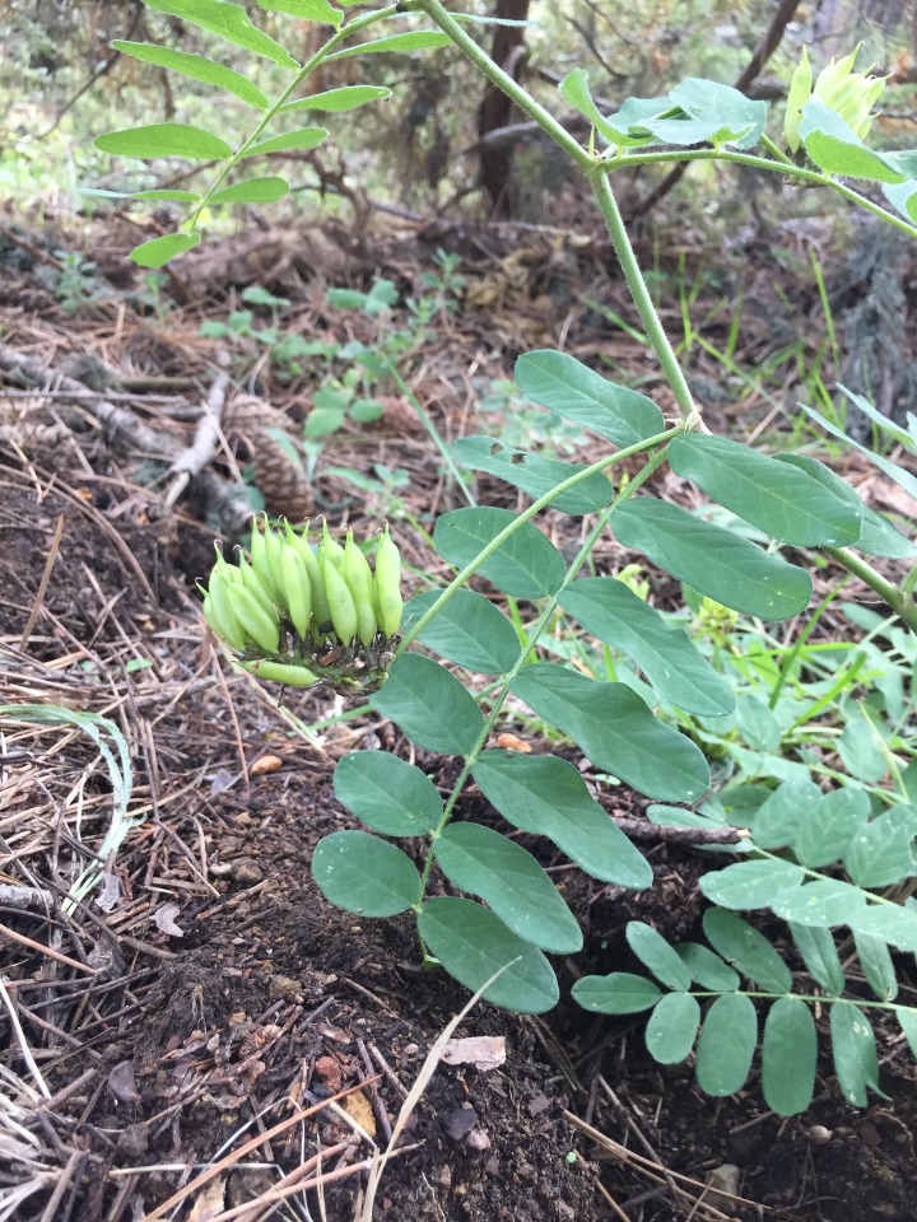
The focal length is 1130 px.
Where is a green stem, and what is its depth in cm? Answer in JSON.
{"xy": [643, 298], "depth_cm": 18.3}
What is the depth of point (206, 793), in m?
0.213
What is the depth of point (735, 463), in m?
0.167
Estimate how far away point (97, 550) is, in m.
0.270
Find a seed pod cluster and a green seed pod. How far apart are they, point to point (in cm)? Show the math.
Seed pod cluster: pixel (308, 609), depth ~ 15.0 cm
Green seed pod: pixel (361, 589), depth ~ 15.1 cm
Gap in the image plane ~ 0.7 cm
Depth gap = 15.1 - 15.0 = 0.1 cm
Straight-line distance = sqrt(gap in the image plane**2 + depth gap**2) = sqrt(0.7**2 + 0.1**2) = 0.7 cm
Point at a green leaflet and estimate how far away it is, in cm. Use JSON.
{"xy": [713, 560], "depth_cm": 16.6}
